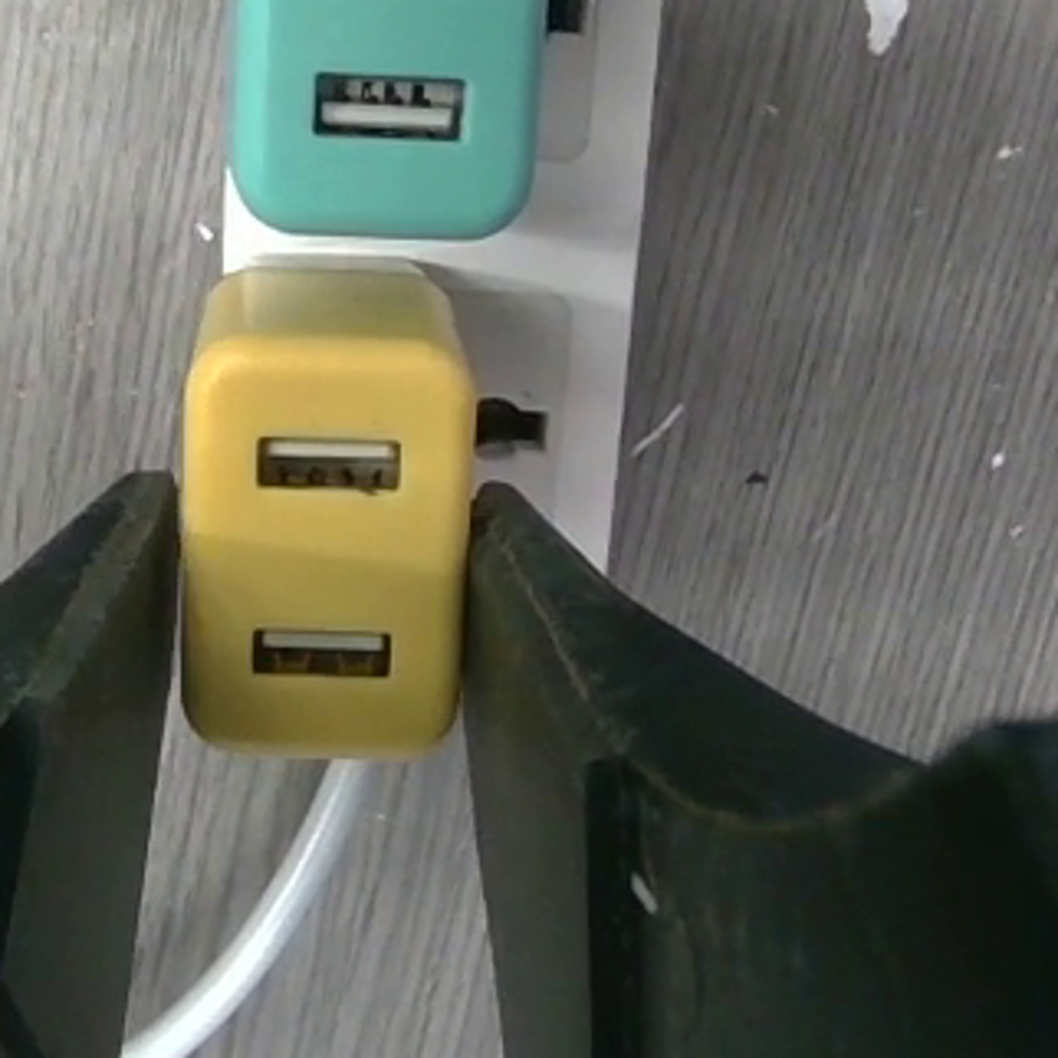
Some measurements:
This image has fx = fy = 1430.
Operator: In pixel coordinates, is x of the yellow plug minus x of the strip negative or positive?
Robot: negative
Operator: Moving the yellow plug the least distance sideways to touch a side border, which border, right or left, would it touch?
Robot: left
